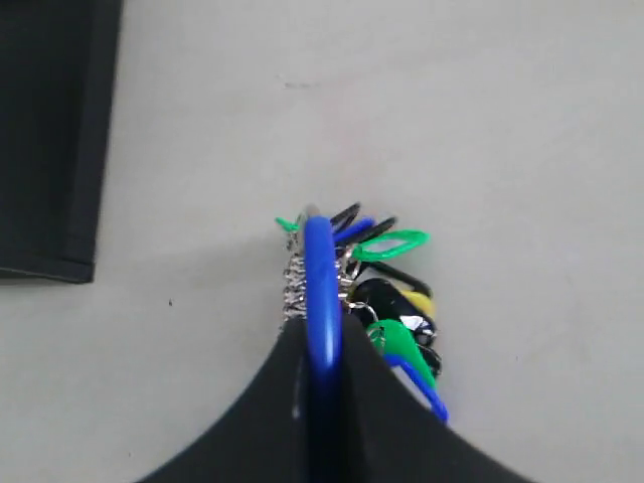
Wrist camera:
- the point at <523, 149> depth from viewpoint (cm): 24.2
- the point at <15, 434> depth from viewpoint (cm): 31.2
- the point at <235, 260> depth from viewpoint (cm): 28.6
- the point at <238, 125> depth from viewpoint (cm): 30.7
